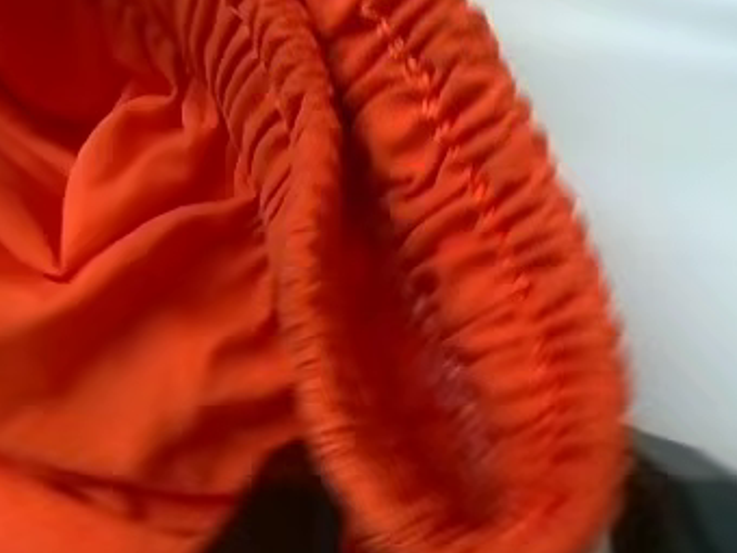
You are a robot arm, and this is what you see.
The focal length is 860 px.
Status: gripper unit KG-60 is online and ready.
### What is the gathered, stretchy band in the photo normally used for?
Holding a garment snugly in place

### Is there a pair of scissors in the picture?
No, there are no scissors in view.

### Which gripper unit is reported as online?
KG-60

### The surface at <488, 276> further away than the surface at <46, 521>? Write 1 for yes and 0 for no.
0

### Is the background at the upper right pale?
Yes, it's pale.

